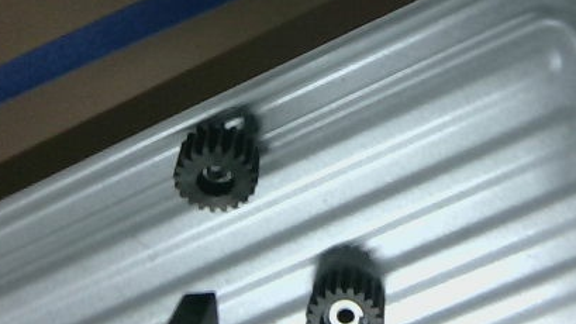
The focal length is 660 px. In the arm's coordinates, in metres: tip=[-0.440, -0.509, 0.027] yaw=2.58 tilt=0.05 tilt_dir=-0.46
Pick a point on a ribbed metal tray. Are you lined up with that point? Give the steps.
Ribbed metal tray: pixel (507, 137)
Spot straight below the gripper: (410, 254)
Gap right in the image: about 0.028 m
Gap up in the image: about 0.034 m
Image right, in the arm's axes = (cos(yaw), sin(yaw)) = (cos(2.58), sin(2.58)) = (-0.846, 0.533)
Image up, in the arm's axes = (-sin(yaw), cos(yaw)) = (-0.533, -0.846)
Move = gap right * image right + gap up * image up = 0.028 * (-0.846, 0.533) + 0.034 * (-0.533, -0.846) = (-0.042, -0.014) m
Goal = tip + move = (-0.440, -0.509) + (-0.042, -0.014) = (-0.482, -0.523) m
Length of the move = sqrt((-0.042)^2 + (-0.014)^2) = 0.044 m
Lined up (within 0.02 m)? 0.044 >= 0.02, so no
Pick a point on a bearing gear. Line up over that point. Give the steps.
Bearing gear: pixel (216, 172)
Spot straight below the gripper: (410, 254)
Gap right in the image: about -0.051 m
Gap up in the image: about 0.029 m
Image right, in the arm's axes = (cos(yaw), sin(yaw)) = (cos(2.58), sin(2.58)) = (-0.846, 0.533)
Image up, in the arm's axes = (-sin(yaw), cos(yaw)) = (-0.533, -0.846)
Move = gap right * image right + gap up * image up = -0.051 * (-0.846, 0.533) + 0.029 * (-0.533, -0.846) = (0.028, -0.052) m
Goal = tip + move = (-0.440, -0.509) + (0.028, -0.052) = (-0.412, -0.561) m
Length of the move = sqrt(0.028^2 + (-0.052)^2) = 0.059 m
Lined up before the move (within 0.02 m)? 0.059 >= 0.02, so no
